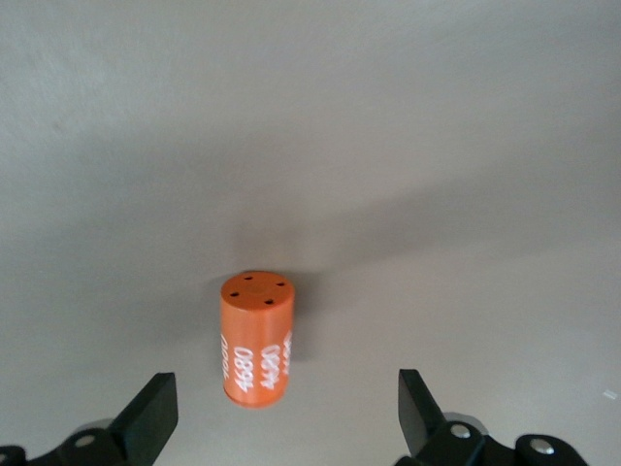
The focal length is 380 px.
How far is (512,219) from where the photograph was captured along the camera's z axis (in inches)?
9.60

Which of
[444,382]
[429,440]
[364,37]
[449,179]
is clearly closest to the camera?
[429,440]

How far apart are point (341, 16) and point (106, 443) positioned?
205mm

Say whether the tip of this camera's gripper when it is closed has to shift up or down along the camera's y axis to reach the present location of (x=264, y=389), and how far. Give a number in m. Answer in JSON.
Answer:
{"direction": "down", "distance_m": 0.037}

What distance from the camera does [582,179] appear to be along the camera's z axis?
0.767 ft

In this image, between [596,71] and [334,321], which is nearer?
[596,71]

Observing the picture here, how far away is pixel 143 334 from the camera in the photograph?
0.885 ft

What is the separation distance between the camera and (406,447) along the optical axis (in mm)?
332

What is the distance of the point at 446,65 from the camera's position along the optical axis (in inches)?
8.01

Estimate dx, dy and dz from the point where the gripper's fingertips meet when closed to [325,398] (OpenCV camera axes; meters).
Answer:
(0.020, 0.068, 0.140)

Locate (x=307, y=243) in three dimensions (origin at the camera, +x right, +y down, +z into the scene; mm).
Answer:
(-4, 4, 246)

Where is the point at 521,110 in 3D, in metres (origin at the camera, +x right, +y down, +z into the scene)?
(0.120, -0.073, 0.215)

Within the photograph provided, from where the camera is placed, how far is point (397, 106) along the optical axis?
0.21m

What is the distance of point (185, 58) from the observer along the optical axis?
19.7cm

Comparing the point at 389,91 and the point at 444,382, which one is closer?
the point at 389,91

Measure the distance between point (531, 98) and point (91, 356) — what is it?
339mm

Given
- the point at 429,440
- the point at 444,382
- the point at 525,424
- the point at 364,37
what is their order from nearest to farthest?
the point at 429,440
the point at 364,37
the point at 444,382
the point at 525,424

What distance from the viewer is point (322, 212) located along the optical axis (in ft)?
0.78

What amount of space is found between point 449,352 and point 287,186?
0.18 metres

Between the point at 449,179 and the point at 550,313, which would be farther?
the point at 550,313

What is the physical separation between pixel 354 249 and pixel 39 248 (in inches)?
7.97

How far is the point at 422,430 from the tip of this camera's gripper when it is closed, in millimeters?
66

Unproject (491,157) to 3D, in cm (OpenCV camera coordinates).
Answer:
(10.8, -4.8, 22.6)

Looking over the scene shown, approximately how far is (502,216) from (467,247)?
0.03 metres

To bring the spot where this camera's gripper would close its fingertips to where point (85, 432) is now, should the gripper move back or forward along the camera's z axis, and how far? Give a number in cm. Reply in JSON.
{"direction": "back", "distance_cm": 5.9}

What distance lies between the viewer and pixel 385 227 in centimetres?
24.3

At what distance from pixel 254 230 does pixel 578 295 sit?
0.24m
